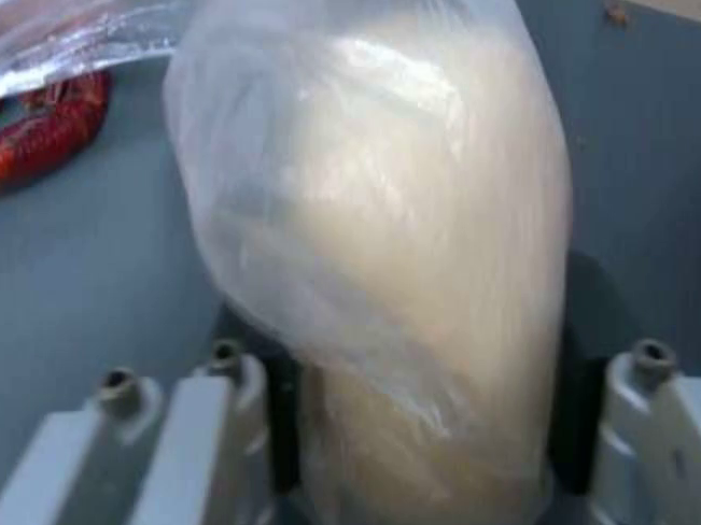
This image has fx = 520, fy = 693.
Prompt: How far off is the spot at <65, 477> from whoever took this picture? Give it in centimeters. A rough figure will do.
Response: 7 cm.

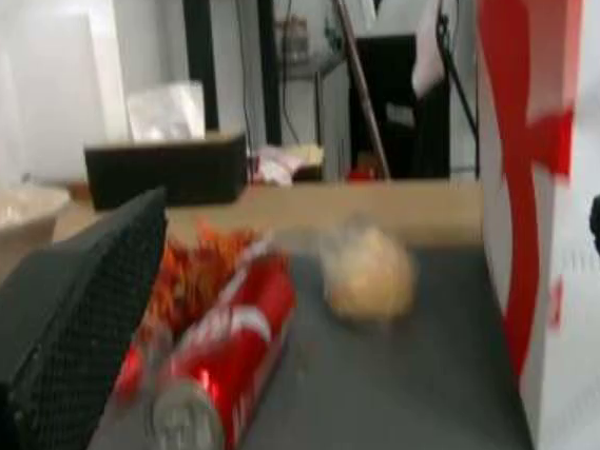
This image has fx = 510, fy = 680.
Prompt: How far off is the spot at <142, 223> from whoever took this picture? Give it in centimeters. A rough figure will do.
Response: 11 cm.

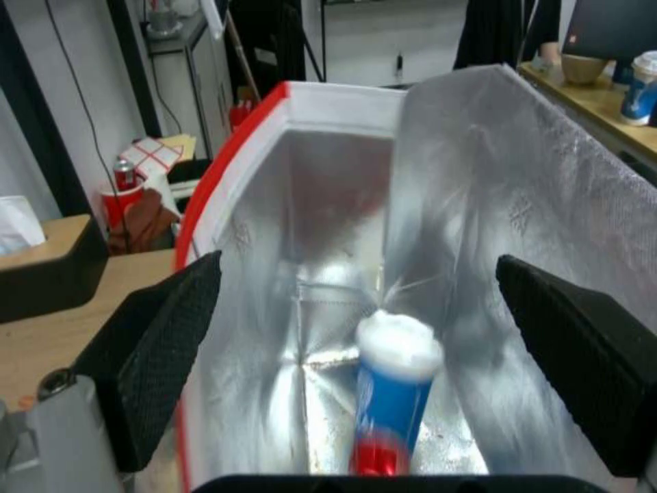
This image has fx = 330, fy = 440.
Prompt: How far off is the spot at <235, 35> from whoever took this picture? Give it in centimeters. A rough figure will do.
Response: 233 cm.

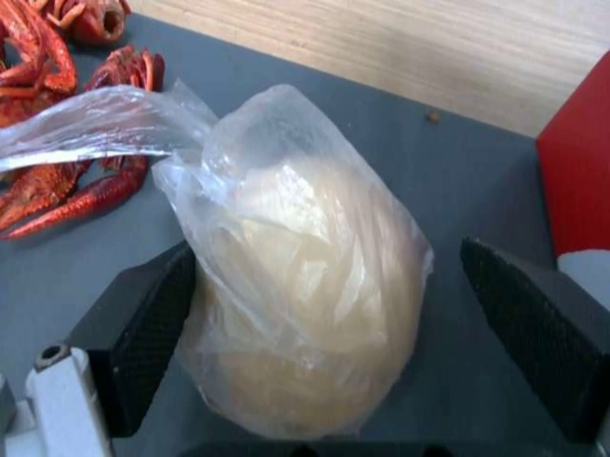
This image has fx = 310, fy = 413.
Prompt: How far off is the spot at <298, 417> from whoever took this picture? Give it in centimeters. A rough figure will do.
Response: 9 cm.

